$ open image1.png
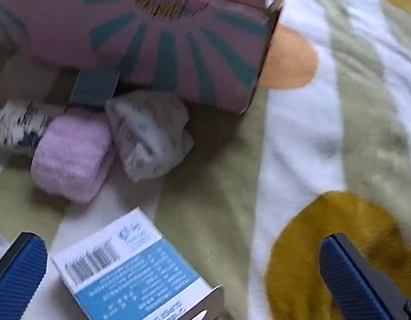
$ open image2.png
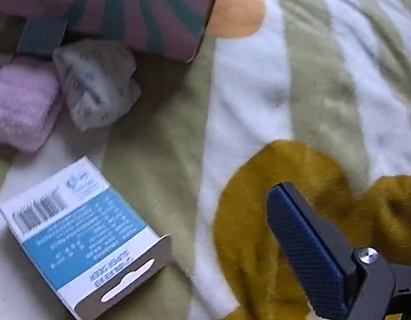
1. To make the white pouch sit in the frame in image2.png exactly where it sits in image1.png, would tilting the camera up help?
yes
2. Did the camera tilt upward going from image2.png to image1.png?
yes
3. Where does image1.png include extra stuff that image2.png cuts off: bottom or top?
top
